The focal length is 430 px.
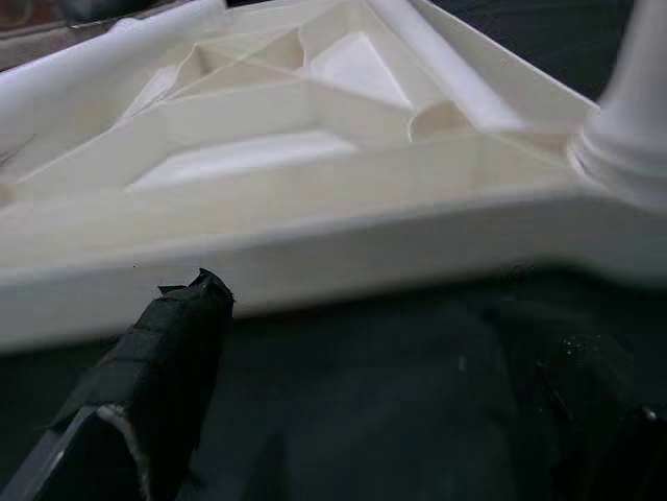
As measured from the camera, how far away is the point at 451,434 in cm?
10.9

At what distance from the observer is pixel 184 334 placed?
0.08 m

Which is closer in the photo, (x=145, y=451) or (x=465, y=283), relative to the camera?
(x=145, y=451)

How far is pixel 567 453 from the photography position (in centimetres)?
7.0

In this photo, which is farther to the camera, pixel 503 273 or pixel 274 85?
pixel 274 85

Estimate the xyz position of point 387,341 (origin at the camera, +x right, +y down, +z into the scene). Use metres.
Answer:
(0.015, 0.028, 0.130)

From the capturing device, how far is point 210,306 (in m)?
0.09

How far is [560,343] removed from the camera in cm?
7.3

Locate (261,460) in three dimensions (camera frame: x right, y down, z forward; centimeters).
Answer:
(-2.0, 5.4, 10.9)

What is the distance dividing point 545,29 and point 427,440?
0.40m

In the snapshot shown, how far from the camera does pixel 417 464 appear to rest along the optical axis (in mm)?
105

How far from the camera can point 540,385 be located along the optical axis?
78 millimetres

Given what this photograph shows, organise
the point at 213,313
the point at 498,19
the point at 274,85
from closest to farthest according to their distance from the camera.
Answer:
the point at 213,313
the point at 274,85
the point at 498,19

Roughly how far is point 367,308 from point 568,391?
0.07 meters

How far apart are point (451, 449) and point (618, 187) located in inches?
3.29

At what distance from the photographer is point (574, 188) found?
118 millimetres

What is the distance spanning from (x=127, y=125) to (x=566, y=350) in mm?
235

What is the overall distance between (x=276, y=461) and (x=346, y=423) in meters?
0.02

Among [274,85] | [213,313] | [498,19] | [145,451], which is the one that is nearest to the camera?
[145,451]

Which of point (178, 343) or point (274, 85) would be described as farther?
point (274, 85)

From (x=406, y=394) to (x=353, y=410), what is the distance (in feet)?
0.05

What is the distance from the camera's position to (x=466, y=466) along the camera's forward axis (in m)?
0.10

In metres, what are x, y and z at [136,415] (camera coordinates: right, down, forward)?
(-0.029, 0.024, 0.060)
